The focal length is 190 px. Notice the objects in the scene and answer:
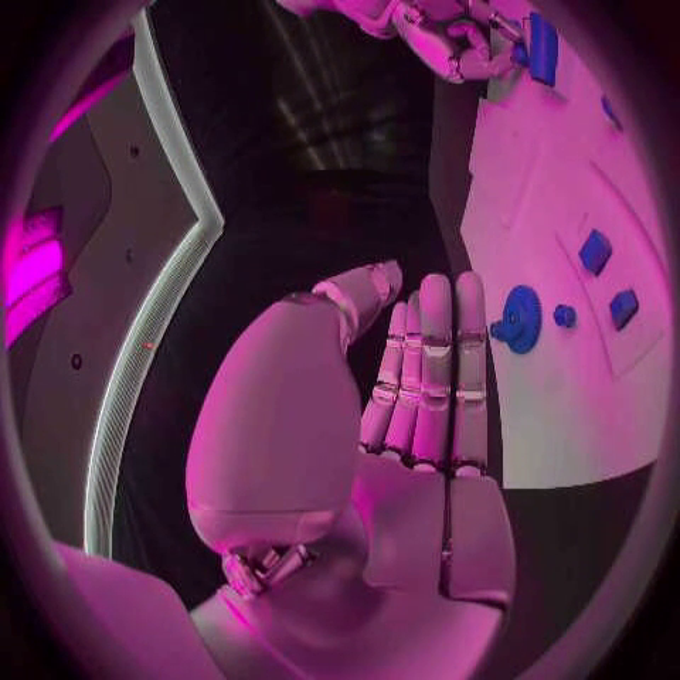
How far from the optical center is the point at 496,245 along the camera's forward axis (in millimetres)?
211

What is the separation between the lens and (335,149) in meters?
0.813

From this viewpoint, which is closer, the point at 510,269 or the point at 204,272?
the point at 510,269

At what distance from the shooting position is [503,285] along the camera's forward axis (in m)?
0.202

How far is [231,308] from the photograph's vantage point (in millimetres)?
877

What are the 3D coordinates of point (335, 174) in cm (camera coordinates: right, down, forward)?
(-4.0, -73.1, 90.7)

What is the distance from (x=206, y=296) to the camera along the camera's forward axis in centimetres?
98.2

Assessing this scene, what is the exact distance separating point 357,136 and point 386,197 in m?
0.292

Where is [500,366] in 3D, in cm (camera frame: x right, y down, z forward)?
(21.3, 2.8, 20.3)

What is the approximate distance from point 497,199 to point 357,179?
0.886m

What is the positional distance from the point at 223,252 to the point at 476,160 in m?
1.396

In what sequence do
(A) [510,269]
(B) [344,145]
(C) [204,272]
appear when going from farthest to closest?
(C) [204,272]
(B) [344,145]
(A) [510,269]

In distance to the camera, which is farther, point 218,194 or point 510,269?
point 218,194

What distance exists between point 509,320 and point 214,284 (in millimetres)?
1308

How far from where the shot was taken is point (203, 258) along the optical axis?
116.2cm

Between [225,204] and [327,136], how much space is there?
3.365 ft

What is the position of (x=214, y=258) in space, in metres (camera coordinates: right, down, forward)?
(-0.897, -0.460, 1.124)

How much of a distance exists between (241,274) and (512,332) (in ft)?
3.701

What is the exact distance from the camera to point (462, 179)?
296mm

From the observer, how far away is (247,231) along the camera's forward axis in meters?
1.123

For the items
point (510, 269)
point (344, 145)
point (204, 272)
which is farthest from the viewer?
point (204, 272)

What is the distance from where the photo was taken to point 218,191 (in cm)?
120.4

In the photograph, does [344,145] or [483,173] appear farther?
[344,145]
